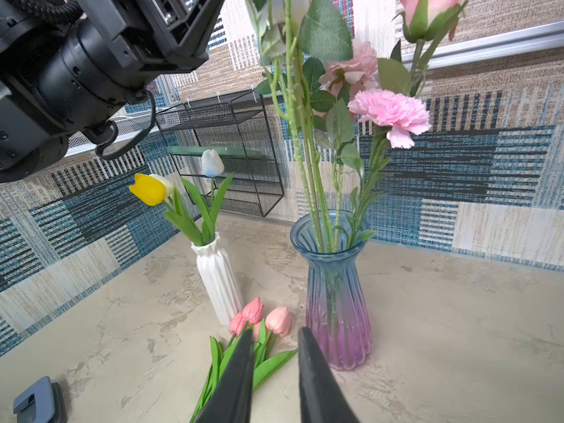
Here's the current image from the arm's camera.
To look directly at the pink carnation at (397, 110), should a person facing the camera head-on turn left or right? Left
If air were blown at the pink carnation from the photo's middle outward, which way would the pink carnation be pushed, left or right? Right
